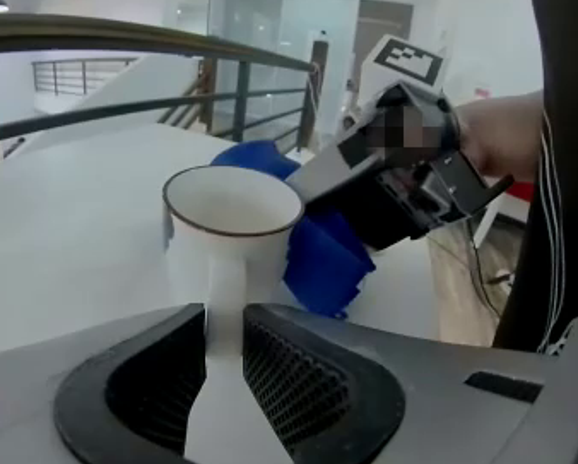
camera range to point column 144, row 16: 259.8 centimeters
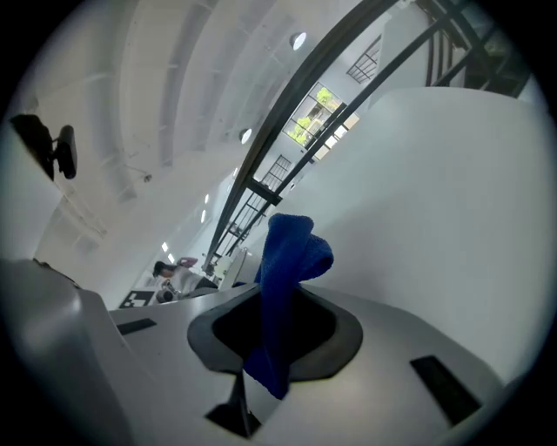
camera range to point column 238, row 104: 363.7 centimeters
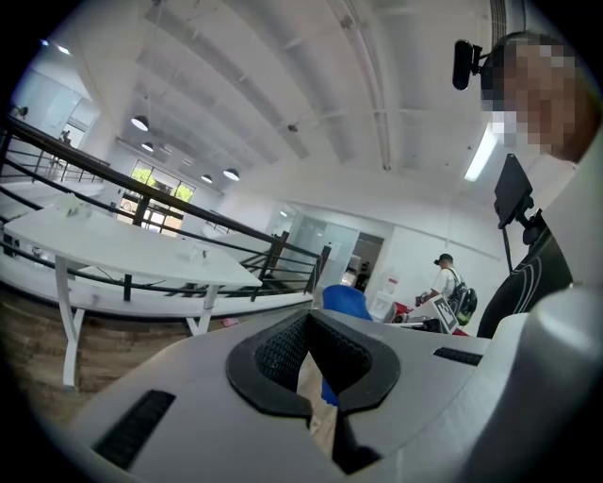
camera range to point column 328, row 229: 568.2 centimeters
